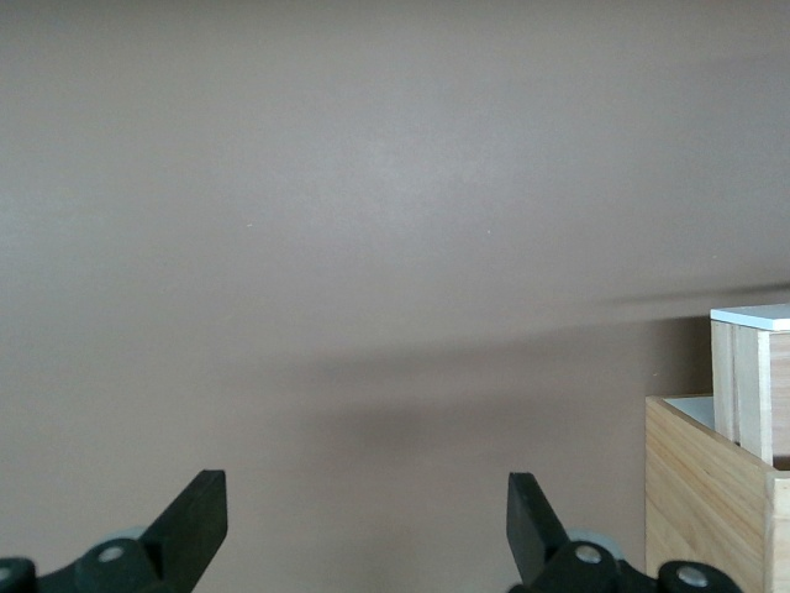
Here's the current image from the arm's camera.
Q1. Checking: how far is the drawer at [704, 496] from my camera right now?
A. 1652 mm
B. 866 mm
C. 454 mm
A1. C

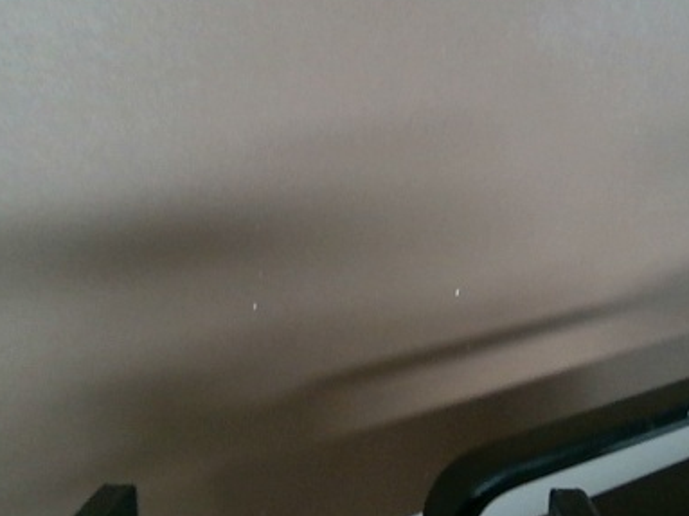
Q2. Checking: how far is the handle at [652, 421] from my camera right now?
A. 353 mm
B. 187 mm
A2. B

